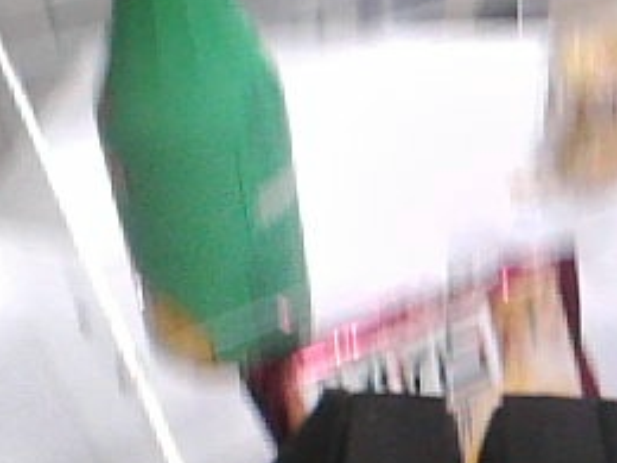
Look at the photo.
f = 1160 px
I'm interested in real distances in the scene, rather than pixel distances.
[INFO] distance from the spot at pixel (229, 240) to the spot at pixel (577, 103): 0.167 meters
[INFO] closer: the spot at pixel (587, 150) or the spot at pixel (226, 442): the spot at pixel (587, 150)
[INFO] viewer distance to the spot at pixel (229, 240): 0.421 meters
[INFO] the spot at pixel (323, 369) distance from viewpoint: 0.418 meters
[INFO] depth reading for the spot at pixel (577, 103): 0.486 meters
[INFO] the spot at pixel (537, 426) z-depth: 0.106 meters
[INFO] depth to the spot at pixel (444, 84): 0.869 meters
